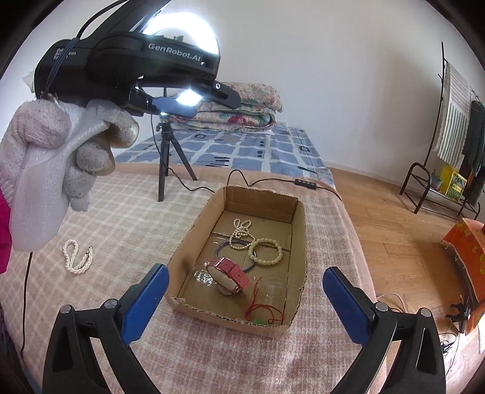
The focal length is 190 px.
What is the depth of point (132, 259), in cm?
29.1
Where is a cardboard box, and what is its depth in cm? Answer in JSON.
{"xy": [276, 216], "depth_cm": 39.5}
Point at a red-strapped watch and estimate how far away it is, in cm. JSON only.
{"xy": [226, 272], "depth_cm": 22.1}
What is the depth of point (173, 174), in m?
0.558
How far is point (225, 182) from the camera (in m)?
0.533
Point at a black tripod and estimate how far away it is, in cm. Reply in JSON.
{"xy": [167, 134], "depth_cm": 41.8}
